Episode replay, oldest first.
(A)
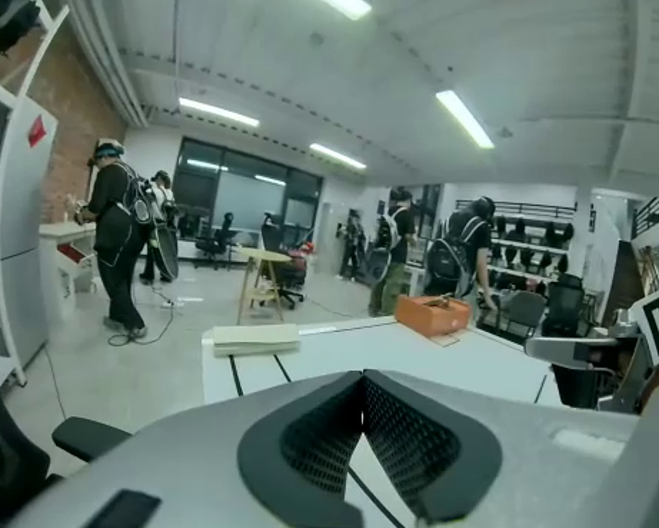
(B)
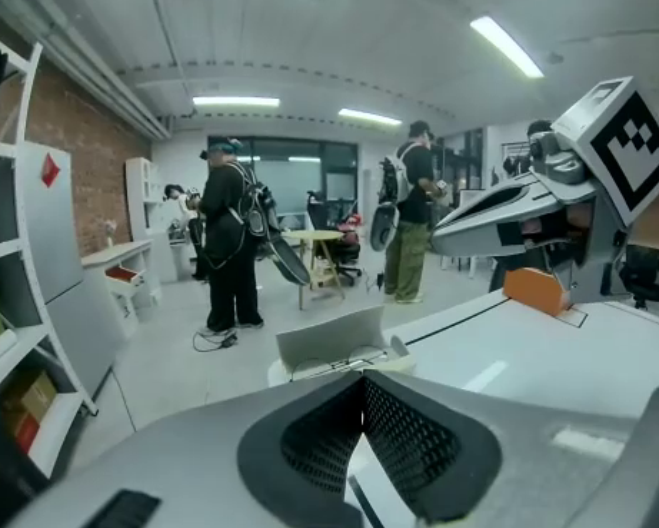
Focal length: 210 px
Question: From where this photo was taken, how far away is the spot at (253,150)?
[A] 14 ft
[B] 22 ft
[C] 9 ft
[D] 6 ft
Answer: [A]

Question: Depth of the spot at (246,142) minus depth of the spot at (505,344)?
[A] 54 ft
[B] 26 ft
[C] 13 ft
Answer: [C]

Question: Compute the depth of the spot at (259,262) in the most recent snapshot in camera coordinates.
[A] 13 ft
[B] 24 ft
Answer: [A]

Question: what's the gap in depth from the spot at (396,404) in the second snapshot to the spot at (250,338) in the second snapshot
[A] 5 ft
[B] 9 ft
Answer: [A]

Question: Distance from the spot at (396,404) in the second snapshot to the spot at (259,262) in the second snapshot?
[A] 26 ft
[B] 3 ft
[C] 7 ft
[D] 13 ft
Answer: [D]

